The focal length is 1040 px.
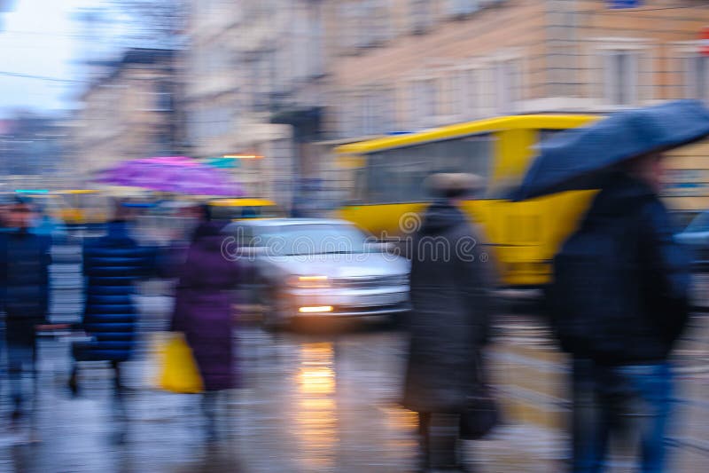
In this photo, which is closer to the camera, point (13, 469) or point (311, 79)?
point (13, 469)

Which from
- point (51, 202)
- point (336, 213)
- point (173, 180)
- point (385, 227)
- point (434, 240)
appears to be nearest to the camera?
point (434, 240)

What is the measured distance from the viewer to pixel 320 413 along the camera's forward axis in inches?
318

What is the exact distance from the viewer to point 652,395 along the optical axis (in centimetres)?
447

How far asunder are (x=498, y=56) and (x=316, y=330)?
45.8 feet

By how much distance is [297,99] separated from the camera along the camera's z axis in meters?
38.0

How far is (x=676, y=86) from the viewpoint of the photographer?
2453cm

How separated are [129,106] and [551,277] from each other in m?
63.7

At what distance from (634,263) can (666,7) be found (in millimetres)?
21374

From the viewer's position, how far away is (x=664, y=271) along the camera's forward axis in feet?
13.9

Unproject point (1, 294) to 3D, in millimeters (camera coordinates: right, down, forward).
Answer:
(-2519, 411, 7453)

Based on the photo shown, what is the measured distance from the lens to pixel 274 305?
43.3ft

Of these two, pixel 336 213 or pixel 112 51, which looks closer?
pixel 112 51

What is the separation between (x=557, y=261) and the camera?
451 cm

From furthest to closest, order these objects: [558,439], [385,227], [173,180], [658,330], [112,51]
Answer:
[112,51], [385,227], [173,180], [558,439], [658,330]

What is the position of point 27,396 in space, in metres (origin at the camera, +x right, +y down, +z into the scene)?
(-2.59, 1.26, 8.27)

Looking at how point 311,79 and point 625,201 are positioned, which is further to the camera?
point 311,79

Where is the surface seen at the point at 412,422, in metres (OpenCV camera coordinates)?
(0.42, 1.35, 7.59)

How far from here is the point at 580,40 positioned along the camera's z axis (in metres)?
23.7

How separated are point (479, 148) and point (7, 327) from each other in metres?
11.0

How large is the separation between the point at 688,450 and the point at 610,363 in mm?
2364

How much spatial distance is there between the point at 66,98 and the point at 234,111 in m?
7.94

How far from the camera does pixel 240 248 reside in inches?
560
